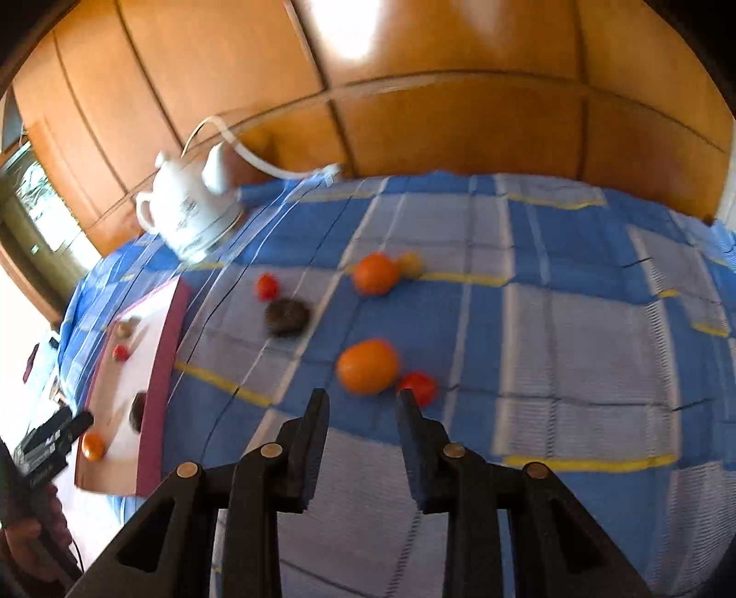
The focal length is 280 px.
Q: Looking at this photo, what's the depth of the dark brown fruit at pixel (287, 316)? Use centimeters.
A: 24.3 cm
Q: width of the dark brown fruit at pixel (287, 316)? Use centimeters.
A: 4.1 cm
